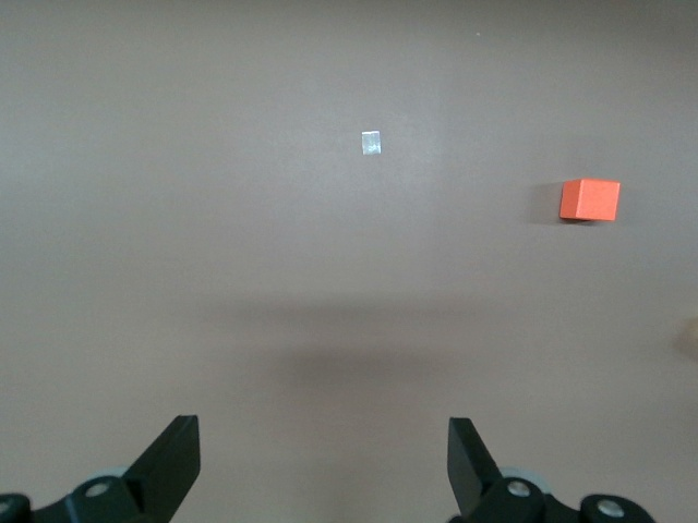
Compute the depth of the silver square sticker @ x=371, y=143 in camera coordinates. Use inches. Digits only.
22.3
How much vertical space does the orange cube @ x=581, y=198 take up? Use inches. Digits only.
1.8
